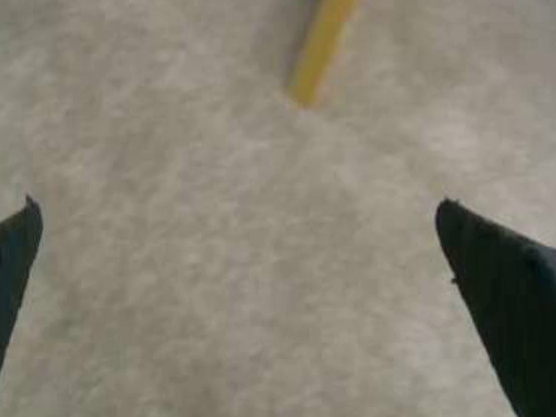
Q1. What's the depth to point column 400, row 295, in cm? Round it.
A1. It's roughly 32 centimetres from the lens.

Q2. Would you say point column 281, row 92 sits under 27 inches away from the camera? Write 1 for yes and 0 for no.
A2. 1

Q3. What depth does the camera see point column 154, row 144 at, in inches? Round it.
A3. About 12 inches from the camera.

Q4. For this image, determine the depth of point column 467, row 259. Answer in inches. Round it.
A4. Depth: 5 inches.

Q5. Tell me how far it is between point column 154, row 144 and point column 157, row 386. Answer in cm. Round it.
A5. Estimated: 12 centimetres.

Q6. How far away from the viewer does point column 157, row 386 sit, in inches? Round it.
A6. It's 9 inches away.

